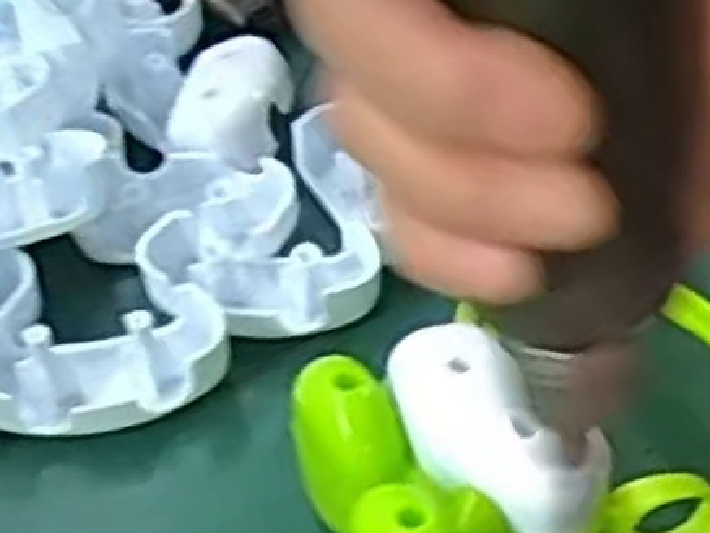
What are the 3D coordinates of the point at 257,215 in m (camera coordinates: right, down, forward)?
(-0.029, -0.016, 0.417)

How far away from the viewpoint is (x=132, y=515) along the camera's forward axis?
35.7 cm

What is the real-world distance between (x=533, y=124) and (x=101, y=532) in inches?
8.28

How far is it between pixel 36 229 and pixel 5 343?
0.108 ft

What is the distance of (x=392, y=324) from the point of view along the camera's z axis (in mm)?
394

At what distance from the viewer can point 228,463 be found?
1.204ft

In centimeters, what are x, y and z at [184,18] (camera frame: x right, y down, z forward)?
(-5.8, -8.8, 47.7)

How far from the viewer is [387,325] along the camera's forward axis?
394 mm

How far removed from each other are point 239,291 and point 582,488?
14.0cm

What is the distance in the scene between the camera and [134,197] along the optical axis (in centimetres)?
40.8

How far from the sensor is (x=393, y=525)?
11.43 inches

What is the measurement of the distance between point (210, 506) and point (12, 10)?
177 mm

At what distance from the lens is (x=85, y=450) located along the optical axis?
370mm

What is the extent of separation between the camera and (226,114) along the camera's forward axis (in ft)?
1.41

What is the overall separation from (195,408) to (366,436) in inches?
2.92

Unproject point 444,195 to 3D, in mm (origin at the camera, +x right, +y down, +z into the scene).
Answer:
(13, -10, 190)

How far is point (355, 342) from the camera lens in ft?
1.29
